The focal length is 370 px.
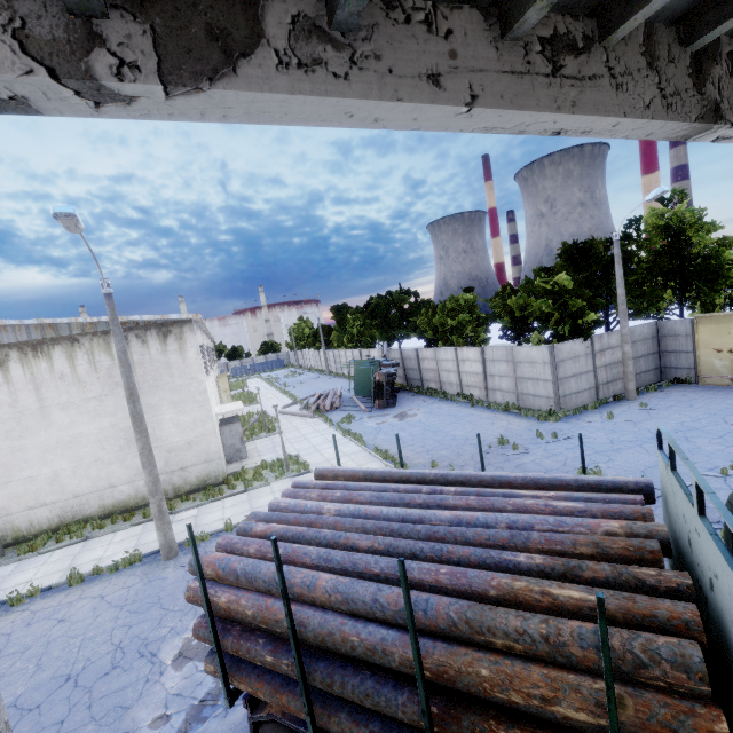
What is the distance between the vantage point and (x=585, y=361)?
20.0 m

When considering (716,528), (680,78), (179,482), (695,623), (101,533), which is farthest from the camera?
(179,482)

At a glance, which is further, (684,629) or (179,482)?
(179,482)

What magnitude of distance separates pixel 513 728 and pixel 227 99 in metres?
5.06

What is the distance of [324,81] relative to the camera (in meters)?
2.11

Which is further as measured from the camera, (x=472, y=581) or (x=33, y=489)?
(x=33, y=489)

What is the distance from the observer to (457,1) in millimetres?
2492

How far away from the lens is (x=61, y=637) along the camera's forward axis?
9.08 metres

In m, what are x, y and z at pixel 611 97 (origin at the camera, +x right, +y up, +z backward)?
(1.97, 2.17, -2.96)

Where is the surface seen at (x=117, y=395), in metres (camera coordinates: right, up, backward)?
(-10.78, -1.26, -15.86)

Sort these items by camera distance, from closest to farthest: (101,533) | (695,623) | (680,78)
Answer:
(695,623) < (680,78) < (101,533)

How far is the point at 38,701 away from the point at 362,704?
8.16 metres

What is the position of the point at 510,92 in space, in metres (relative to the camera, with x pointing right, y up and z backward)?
(1.02, 1.94, -2.59)

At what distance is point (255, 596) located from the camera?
14.7 feet

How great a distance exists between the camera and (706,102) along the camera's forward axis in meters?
3.42

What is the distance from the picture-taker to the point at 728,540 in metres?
4.38

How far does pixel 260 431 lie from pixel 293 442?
5.00m

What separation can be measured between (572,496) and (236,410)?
1821cm

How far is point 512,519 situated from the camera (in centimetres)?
450

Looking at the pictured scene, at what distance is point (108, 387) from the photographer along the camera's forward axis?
51.6 feet

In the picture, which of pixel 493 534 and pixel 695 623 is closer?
pixel 695 623

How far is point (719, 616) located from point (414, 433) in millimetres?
17471

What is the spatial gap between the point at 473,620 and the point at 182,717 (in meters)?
6.69
